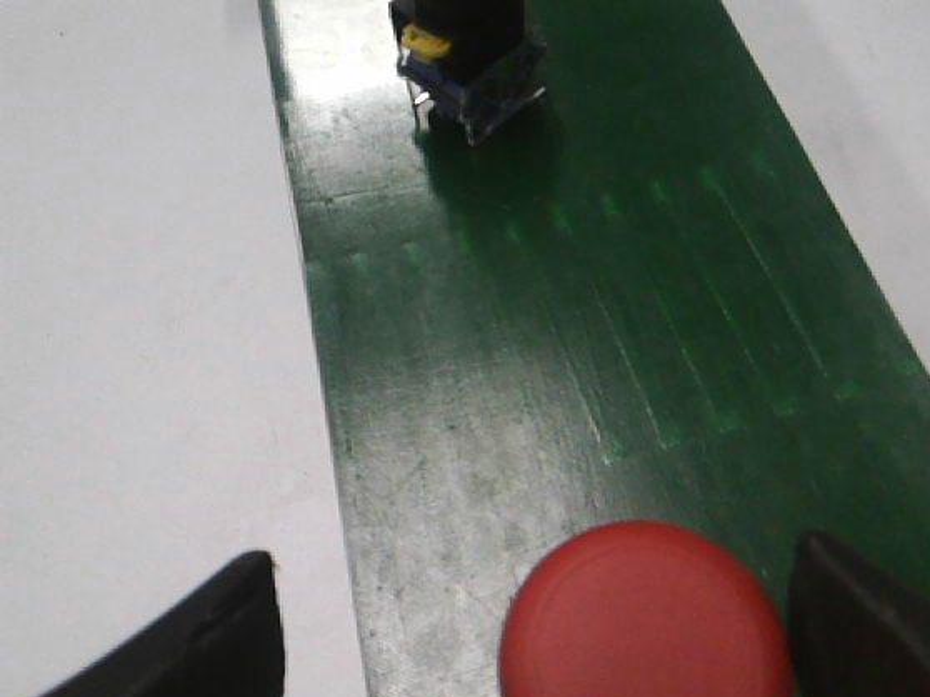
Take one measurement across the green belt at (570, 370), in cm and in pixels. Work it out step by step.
True size: about 14.6 cm
Edges: (326, 409), (896, 319)
Apparent size = sqrt((896 - 326)^2 + (409 - 319)^2) = 577 px
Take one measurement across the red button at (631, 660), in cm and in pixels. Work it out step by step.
True size: about 3.9 cm
Edges: (499, 660), (789, 660)
Apparent size = 789 - 499 = 290 px
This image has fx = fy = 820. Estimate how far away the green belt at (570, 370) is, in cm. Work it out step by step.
Depth = focal length * true size / apparent size = 820 * 14.6 / 577 = 20.7 cm
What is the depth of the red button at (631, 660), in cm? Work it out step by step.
Depth = focal length * true size / apparent size = 820 * 3.9 / 290 = 11.0 cm
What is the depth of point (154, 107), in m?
0.361
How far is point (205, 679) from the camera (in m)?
0.089
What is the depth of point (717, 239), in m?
0.225
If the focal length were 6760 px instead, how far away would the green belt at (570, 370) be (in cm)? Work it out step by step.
Depth = focal length * true size / apparent size = 6760 * 14.6 / 577 = 171.1 cm
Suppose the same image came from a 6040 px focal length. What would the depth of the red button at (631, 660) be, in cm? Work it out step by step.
Depth = focal length * true size / apparent size = 6040 * 3.9 / 290 = 81.2 cm
